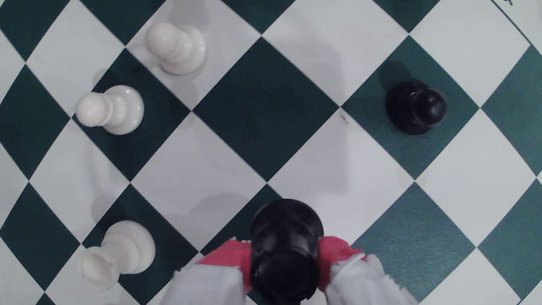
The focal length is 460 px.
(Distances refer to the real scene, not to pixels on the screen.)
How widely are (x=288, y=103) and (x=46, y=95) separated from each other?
0.327 feet

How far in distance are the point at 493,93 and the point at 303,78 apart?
7.0cm

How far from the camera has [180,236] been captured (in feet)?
0.54

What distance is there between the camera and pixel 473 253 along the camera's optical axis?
0.15 m

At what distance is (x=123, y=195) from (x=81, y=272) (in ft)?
0.12

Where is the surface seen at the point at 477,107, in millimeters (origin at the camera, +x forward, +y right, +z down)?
(149, 74, -16)

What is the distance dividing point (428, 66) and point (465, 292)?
0.283 feet

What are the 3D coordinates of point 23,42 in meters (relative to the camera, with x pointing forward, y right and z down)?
(0.168, -0.109, -0.049)

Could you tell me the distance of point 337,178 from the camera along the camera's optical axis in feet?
0.52

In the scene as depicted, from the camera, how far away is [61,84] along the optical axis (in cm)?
16.7

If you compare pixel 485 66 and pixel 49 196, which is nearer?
pixel 485 66

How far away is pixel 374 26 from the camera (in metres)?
0.15

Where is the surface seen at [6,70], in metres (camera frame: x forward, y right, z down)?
(0.170, -0.119, -0.038)

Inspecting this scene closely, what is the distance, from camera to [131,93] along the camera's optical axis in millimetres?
159

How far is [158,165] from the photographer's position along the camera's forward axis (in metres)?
0.16

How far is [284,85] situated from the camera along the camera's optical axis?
0.16 meters

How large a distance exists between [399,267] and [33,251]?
0.503 feet

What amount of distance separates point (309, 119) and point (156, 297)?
0.296ft

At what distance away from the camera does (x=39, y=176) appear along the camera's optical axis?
17.1cm
